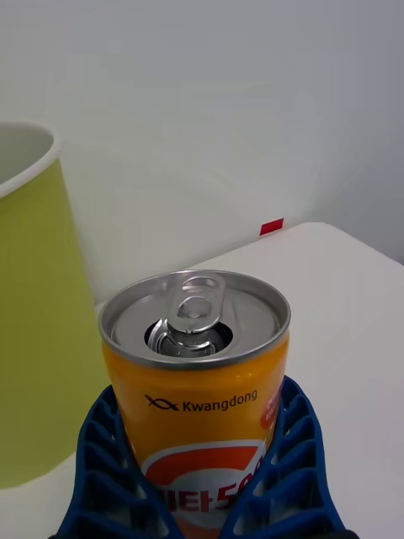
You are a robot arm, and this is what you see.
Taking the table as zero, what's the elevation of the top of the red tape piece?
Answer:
1.6 centimetres
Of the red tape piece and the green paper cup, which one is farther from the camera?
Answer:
the red tape piece
